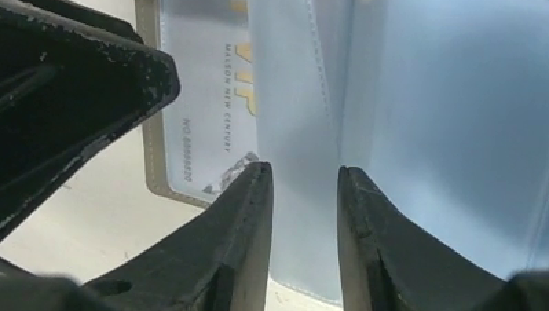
1. Need the camera-distance difference: the surface at (304, 113) minus the surface at (362, 307). Give it in mm.
55
2. What distance is the surface at (387, 302) from the camera at (mm)?
69
3. Along the camera's optical axis, how much farther is the surface at (222, 136) than the surface at (421, 242) (mm)?
117
4. Is the surface at (127, 11) further away from the camera than the surface at (79, 157)?
Yes
5. For the log: distance between the surface at (222, 136) and the surface at (387, 302) (mm)?
146
6. Give an estimate of the distance between the surface at (421, 242) and the surface at (362, 307). Give it in mm.
14
